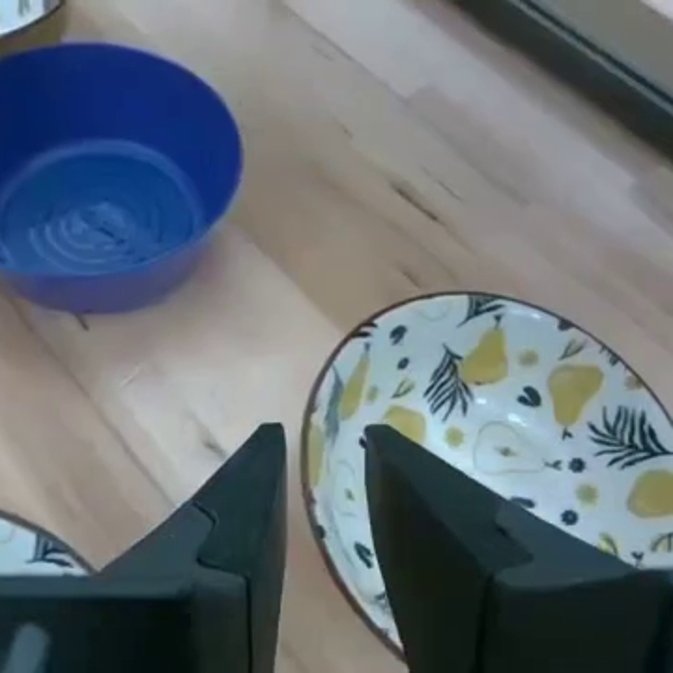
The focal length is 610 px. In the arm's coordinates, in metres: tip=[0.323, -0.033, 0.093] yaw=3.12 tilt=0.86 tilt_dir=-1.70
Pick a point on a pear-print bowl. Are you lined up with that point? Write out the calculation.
Pear-print bowl: pixel (500, 386)
Where the gripper would land if lowered vertically: (260, 543)
Offset right in the picture ≈ 0.083 m
Offset up in the picture ≈ 0.053 m
Picture right, in the arm's axes = (cos(yaw), sin(yaw)) = (cos(3.12), sin(3.12)) = (-1.000, 0.022)
Picture up, in the arm's axes = (-sin(yaw), cos(yaw)) = (-0.022, -1.000)
Move = offset right · picture right + offset up · picture up = 0.083 · (-1.000, 0.022) + 0.053 · (-0.022, -1.000) = (-0.084, -0.051) m
Goal = tip + move = (0.323, -0.033) + (-0.084, -0.051) = (0.239, -0.084) m
Distance to move = √((-0.084)² + (-0.051)²) = 0.098 m
Lined up (within 0.02 m)? 0.098 ≥ 0.02, so no
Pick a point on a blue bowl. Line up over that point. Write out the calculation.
Blue bowl: pixel (81, 141)
Where the gripper would land if lowered vertically: (260, 543)
Offset right in the picture ≈ -0.084 m
Offset up in the picture ≈ 0.170 m
Picture right, in the arm's axes = (cos(yaw), sin(yaw)) = (cos(3.12), sin(3.12)) = (-1.000, 0.022)
Picture up, in the arm's axes = (-sin(yaw), cos(yaw)) = (-0.022, -1.000)
Move = offset right · picture right + offset up · picture up = -0.084 · (-1.000, 0.022) + 0.170 · (-0.022, -1.000) = (0.080, -0.172) m
Goal = tip + move = (0.323, -0.033) + (0.080, -0.172) = (0.403, -0.205) m
Distance to move = √(0.080² + (-0.172)²) = 0.190 m
Lined up to begin with (within 0.02 m)? 0.190 ≥ 0.02, so no
